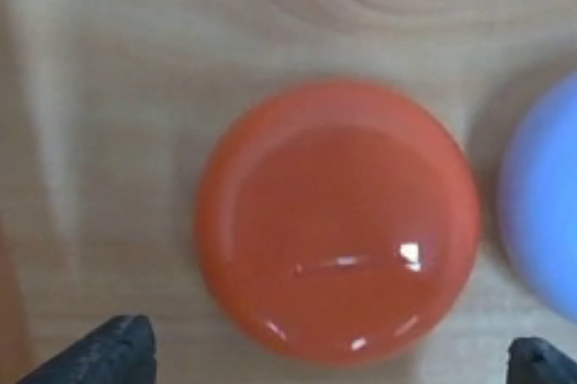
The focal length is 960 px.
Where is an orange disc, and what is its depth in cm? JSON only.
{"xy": [338, 223], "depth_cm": 15.7}
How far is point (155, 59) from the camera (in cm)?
17.2
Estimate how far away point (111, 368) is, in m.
0.12
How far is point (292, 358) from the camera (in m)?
0.16
